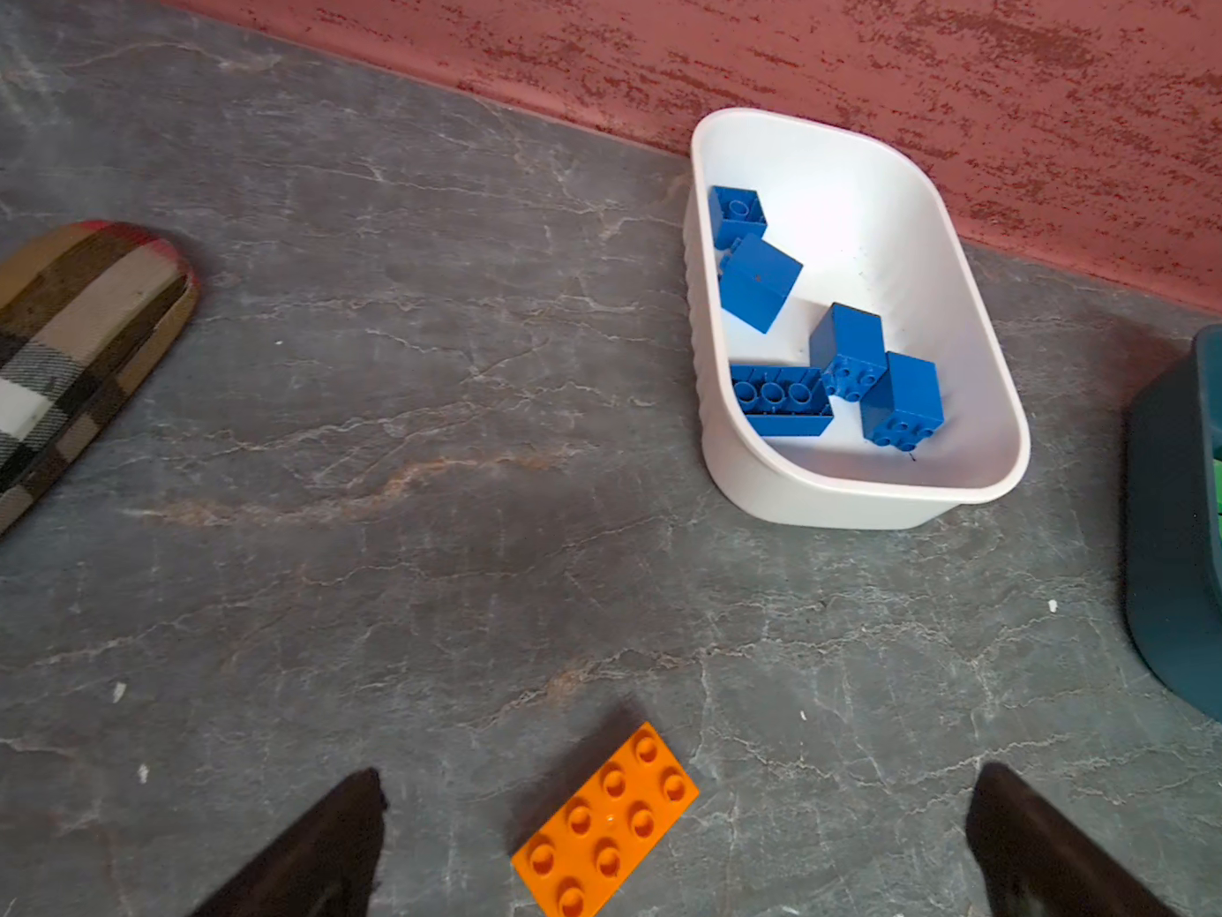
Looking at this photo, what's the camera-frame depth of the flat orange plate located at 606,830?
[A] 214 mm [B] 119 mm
[A]
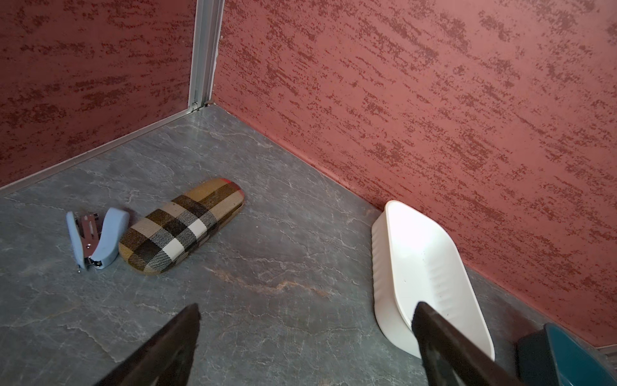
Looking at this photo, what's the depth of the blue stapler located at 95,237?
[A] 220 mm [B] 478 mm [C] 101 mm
[A]
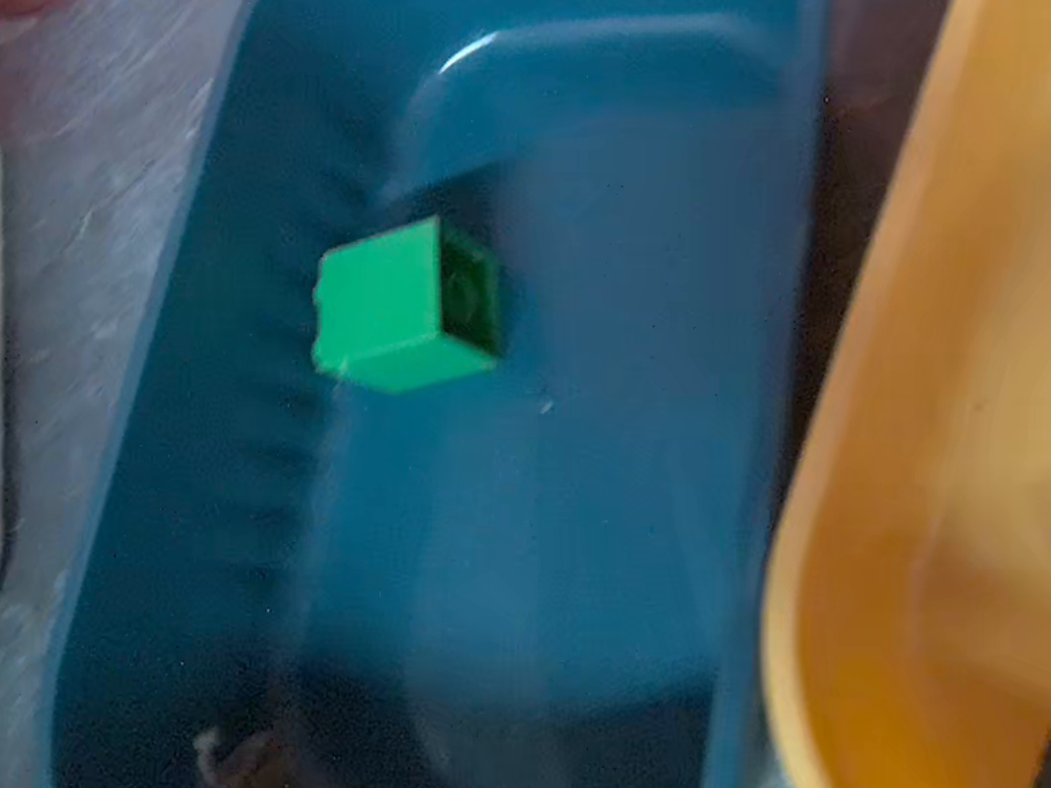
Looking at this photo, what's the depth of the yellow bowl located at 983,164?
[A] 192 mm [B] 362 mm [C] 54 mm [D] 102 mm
[A]
